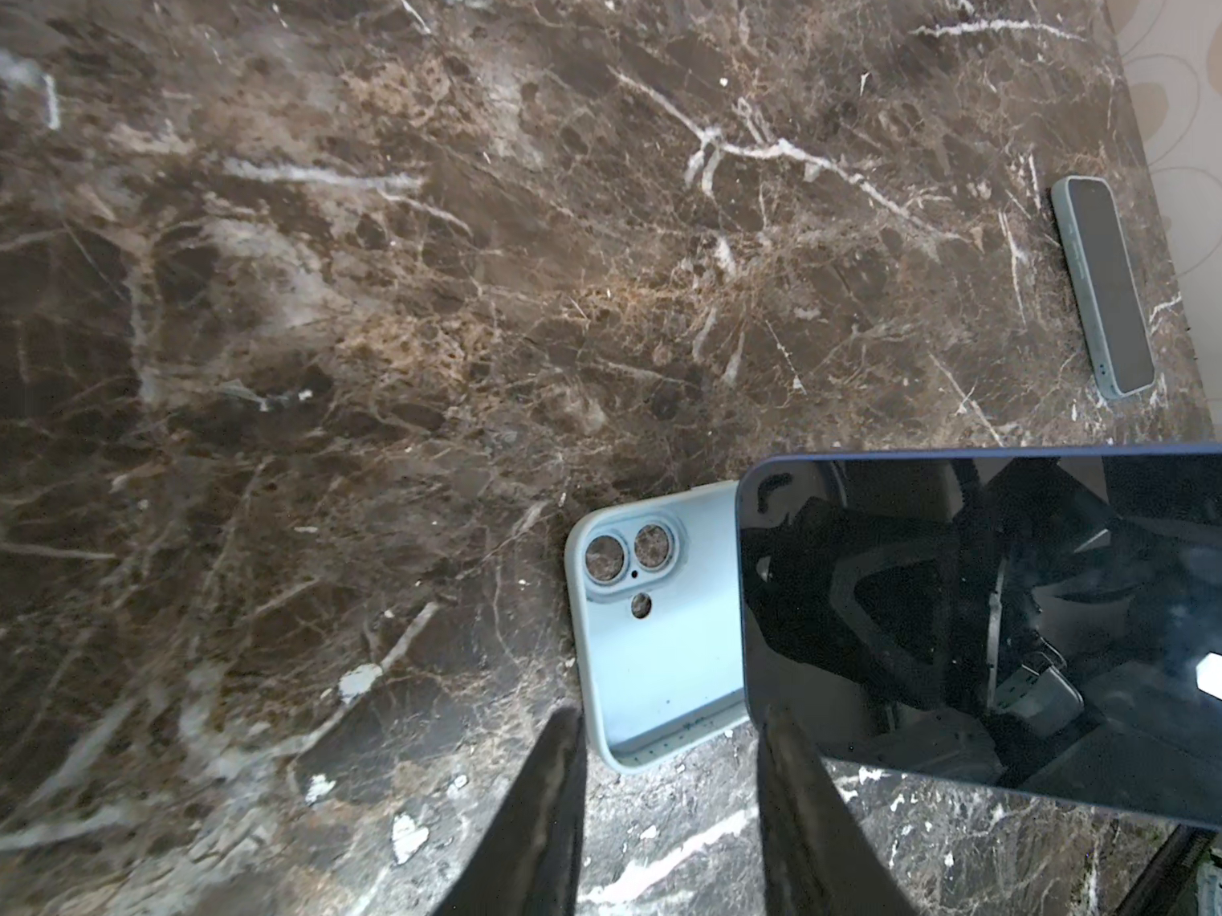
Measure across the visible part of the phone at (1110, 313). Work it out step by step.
Actual size ≈ 14.8 cm
Edges: (1077, 176), (1130, 393)
Apparent size = √((1130 − 1077)² + (393 − 176)²) = 223 px
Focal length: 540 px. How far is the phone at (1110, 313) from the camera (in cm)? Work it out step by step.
Depth = focal length × actual size ÷ apparent size = 540 × 14.8 ÷ 223 = 35.8 cm
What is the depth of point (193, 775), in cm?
12.0
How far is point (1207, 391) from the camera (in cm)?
53.3
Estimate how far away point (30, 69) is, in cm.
12.4
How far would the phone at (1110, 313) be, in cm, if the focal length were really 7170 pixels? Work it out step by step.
Depth = focal length × actual size ÷ apparent size = 7170 × 14.8 ÷ 223 = 475.9 cm
